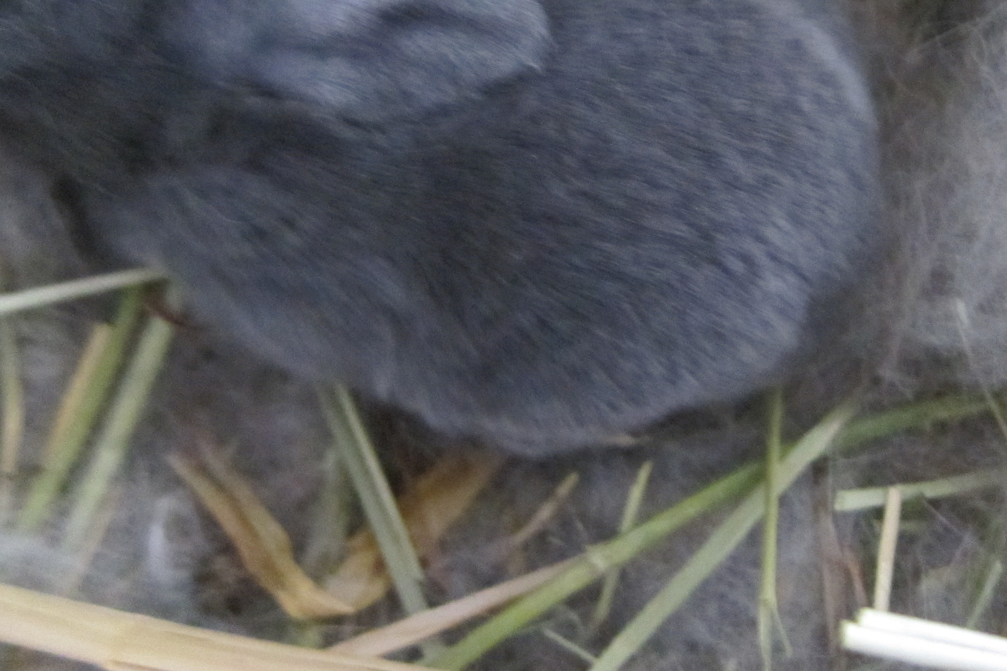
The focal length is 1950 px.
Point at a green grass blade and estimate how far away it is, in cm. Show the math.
Position in the image: (375, 495)
Edges: (329, 383), (420, 611)
Apparent size = sqrt((420 - 329)**2 + (611 - 383)**2) = 245 px
True size ~ 2.8 cm
Depth = focal length * true size / apparent size = 1950 * 2.8 / 245 = 22.3 cm
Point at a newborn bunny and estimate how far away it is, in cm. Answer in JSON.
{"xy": [413, 107], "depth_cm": 19.5}
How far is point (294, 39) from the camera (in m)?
0.193
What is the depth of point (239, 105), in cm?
19.6
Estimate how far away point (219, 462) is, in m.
0.223
